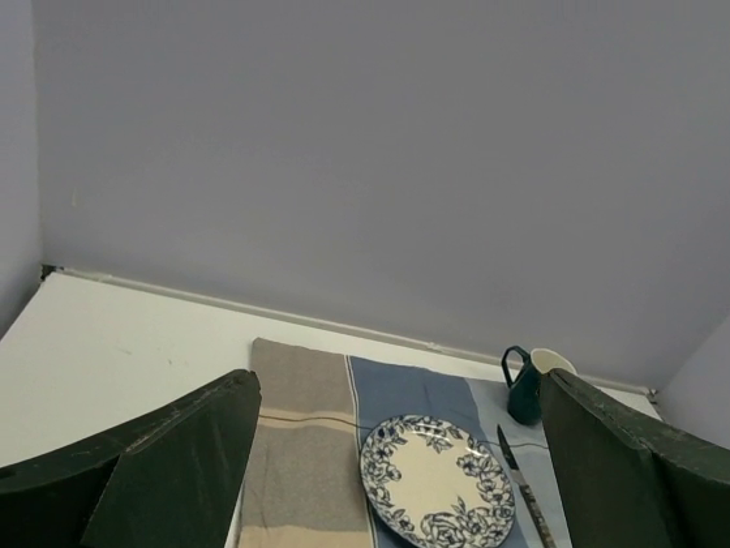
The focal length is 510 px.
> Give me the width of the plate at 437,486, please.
Something like 21.3 cm.
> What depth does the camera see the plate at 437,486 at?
About 66.1 cm.
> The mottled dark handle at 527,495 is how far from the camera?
Its depth is about 71.1 cm.
